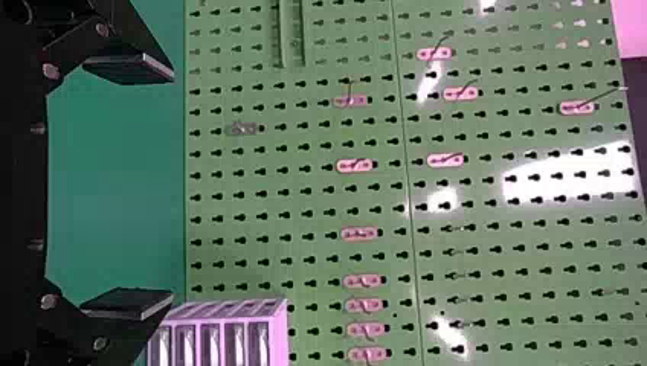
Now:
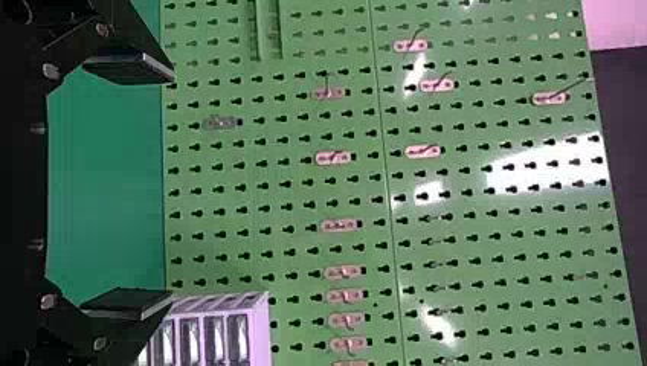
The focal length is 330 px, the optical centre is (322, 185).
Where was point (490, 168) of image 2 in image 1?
[515, 178]
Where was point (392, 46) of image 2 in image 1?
[416, 54]
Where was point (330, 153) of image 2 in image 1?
[352, 160]
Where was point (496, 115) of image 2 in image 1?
[521, 124]
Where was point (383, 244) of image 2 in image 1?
[404, 254]
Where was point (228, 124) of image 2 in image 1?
[249, 130]
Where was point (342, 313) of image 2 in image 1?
[361, 323]
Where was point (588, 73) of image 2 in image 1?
[618, 82]
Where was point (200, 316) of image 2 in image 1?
[221, 322]
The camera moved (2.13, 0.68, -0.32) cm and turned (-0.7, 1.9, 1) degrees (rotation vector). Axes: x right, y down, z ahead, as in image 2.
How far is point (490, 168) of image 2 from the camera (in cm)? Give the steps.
Same point in image 1: (515, 178)
Lens distortion: small
Corrected for the turn = (515, 178) rotated by (0.7, -1.9, -1) degrees = (500, 171)
Parallax in x = 500 - 490 = 10 px
Pixels from centre = 500 - 322 = 178 px
Depth = (focal length * move right - pixels from centre * move ahead) / parallax = (330 * 2.13 - 178 * (-0.32)) / 10 = (702.9 - (-56.96)) / 10 = 759.86 / 10 = 76.0 cm
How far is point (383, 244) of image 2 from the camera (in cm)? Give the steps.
Same point in image 1: (404, 254)
Lens distortion: small
Corrected for the turn = (404, 254) rotated by (0.7, -1.9, -1) degrees = (393, 248)
Parallax in x = 393 - 383 = 10 px
Pixels from centre = 393 - 322 = 71 px
Depth = (focal length * move right - pixels from centre * move ahead) / parallax = (330 * 2.13 - 71 * (-0.32)) / 10 = (702.9 - (-22.72)) / 10 = 725.62 / 10 = 72.6 cm
